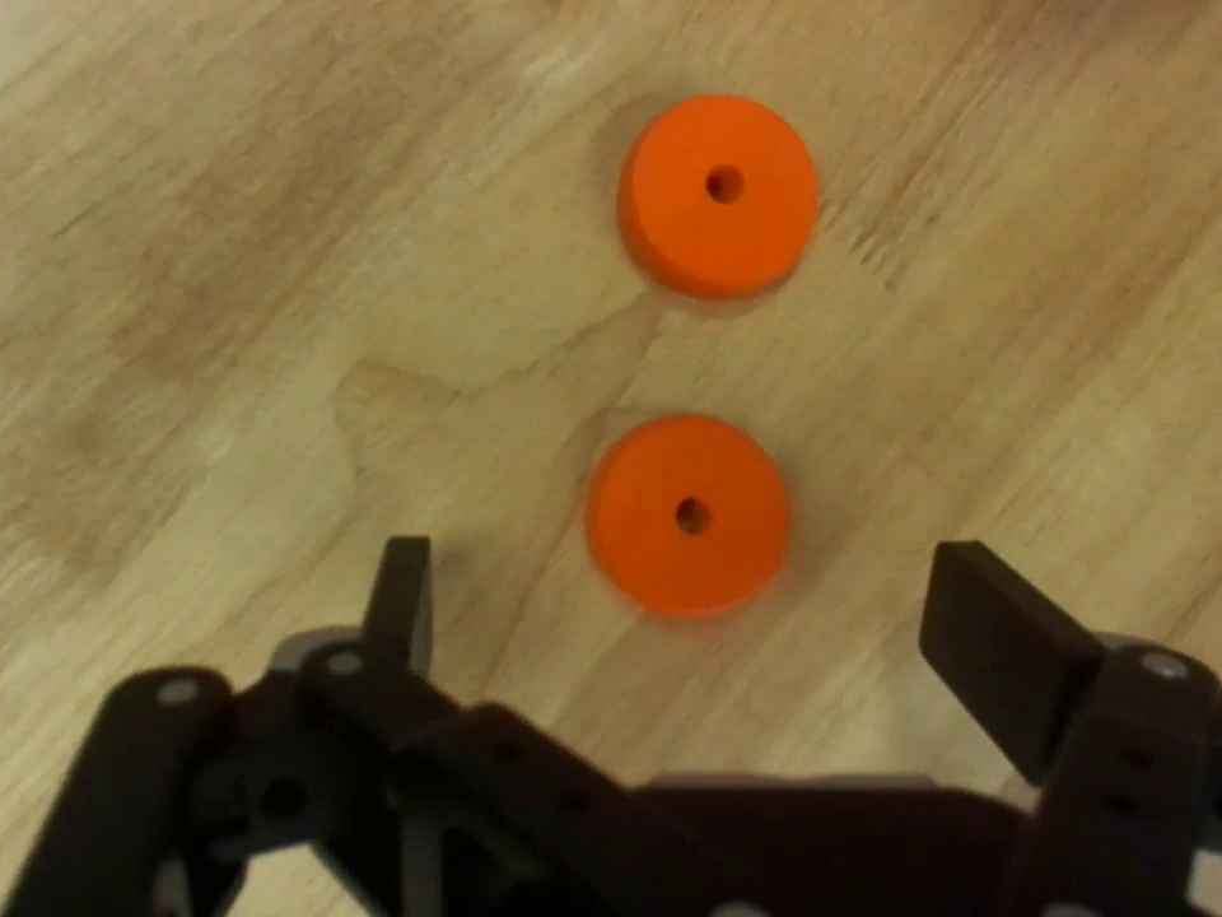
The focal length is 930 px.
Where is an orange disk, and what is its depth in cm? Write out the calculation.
Location: (717, 192)
Edge pixels: (717, 96), (717, 298)
Size in the image = 298 − 96 = 202 px
True size ≈ 3.7 cm
Depth = focal length × true size ÷ size in the image = 930 × 3.7 ÷ 202 = 17.0 cm
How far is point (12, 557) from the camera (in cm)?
16.3
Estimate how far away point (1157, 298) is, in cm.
19.0
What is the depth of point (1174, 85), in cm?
19.3
